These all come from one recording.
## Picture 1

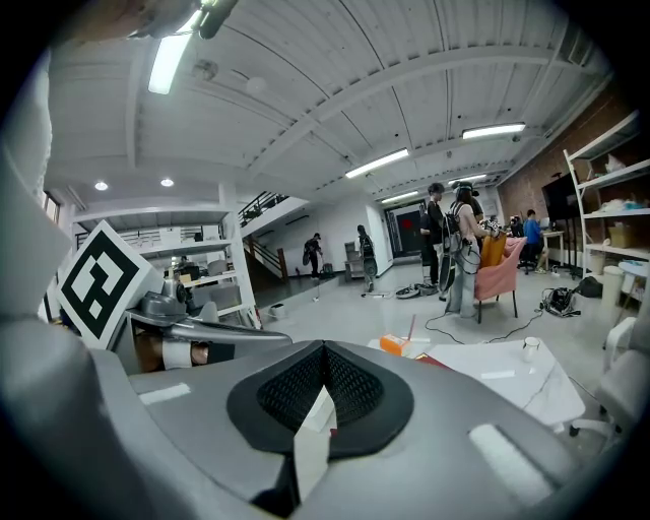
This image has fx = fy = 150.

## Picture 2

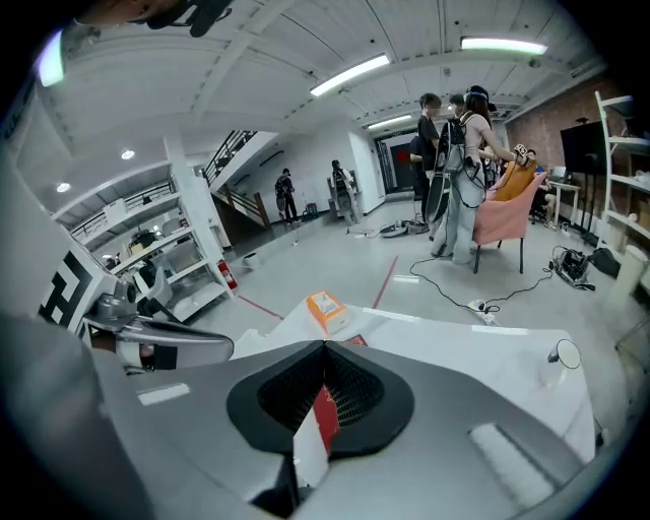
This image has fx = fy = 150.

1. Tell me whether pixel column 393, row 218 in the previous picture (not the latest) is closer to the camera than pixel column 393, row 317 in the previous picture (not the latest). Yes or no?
No
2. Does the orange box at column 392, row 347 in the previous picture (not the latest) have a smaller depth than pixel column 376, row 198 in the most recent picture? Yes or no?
Yes
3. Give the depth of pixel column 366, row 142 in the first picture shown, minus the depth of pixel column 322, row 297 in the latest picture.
1.71 m
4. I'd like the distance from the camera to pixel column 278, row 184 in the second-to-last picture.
Approximately 3.09 m
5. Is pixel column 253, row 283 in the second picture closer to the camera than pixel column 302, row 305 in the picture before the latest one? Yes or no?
Yes
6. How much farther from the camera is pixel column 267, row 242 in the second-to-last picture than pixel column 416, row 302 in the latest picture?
5.86 m
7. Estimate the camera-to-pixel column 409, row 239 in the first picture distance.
Approximately 5.98 m
